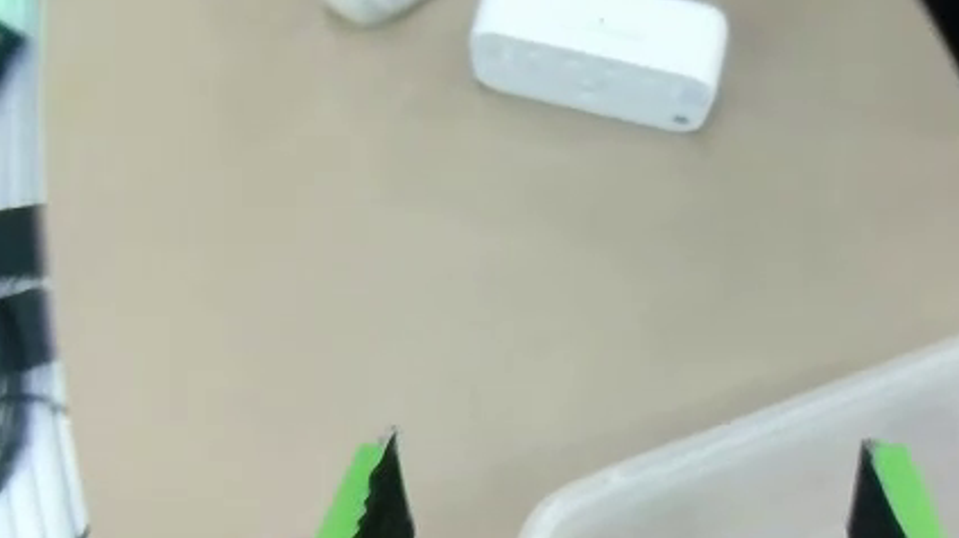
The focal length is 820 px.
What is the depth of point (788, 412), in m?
0.326
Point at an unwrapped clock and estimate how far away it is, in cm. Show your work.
Pixel: (598, 41)
Opposite edges: (473, 17), (719, 74)
Size in pixels = sqrt((719 - 473)**2 + (74 - 17)**2) = 253 px
Actual size ~ 13.3 cm
Distance = focal length * actual size / size in pixels = 820 * 13.3 / 253 = 43.1 cm
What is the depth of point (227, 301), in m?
0.426
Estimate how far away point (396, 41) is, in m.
0.488
